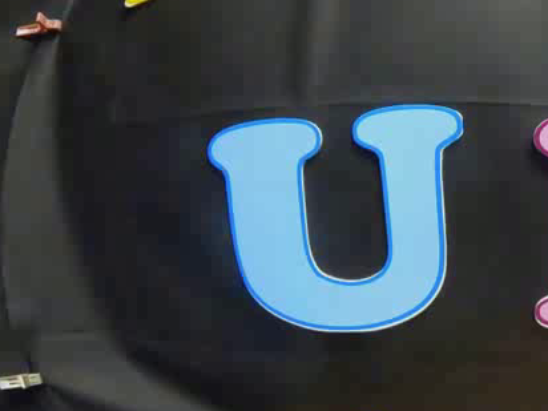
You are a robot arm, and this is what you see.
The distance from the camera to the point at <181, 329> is 67 centimetres.
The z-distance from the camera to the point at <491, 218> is 45 centimetres.
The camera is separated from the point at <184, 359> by 69 centimetres.
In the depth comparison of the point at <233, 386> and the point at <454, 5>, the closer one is the point at <454, 5>.
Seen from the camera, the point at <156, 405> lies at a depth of 72 centimetres.
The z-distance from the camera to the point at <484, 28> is 43 centimetres.
